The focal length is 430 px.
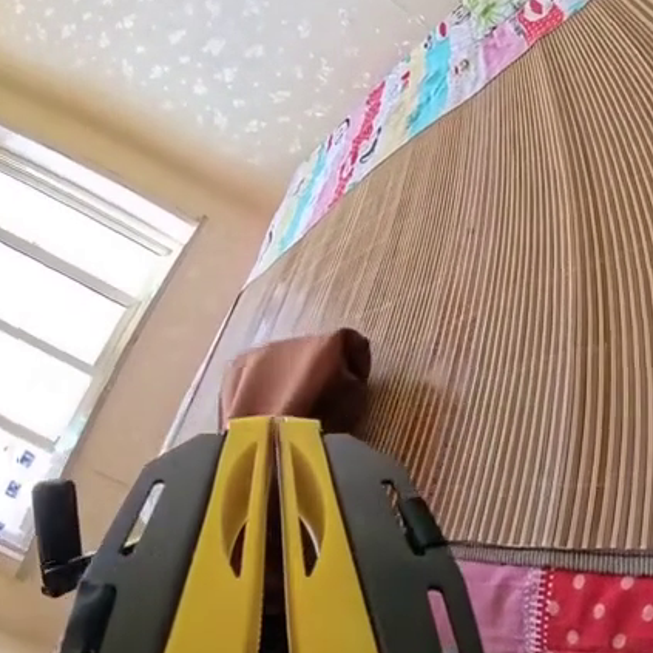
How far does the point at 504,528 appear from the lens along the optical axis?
0.23 m

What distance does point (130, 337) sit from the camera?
5.253ft

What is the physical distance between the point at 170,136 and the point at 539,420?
1.97 m

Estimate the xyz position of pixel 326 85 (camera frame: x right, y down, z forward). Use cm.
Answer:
(2.0, -85.4, 146.1)

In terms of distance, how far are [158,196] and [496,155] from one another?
5.500ft

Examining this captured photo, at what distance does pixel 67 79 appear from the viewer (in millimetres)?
1616

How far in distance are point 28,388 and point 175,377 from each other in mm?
621

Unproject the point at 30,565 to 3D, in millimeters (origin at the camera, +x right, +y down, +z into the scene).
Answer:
(-1079, 824, 1167)

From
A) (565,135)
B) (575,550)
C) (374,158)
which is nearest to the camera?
(575,550)

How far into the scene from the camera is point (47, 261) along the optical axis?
1698 millimetres

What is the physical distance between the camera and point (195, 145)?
1.83 m

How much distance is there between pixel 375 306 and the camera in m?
0.56

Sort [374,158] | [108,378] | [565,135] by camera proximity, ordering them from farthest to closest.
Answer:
[108,378]
[374,158]
[565,135]

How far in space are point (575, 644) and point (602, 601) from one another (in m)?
0.03

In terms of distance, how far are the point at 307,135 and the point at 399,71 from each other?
0.51 meters

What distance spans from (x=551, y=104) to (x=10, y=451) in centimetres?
186.8

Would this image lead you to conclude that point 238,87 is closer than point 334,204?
No

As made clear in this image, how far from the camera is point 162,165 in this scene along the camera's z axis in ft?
6.30

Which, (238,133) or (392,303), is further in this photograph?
(238,133)

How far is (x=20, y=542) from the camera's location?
3.912 ft

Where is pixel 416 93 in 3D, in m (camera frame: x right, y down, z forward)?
(0.219, -0.557, 0.982)

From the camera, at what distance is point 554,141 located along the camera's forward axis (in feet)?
1.38
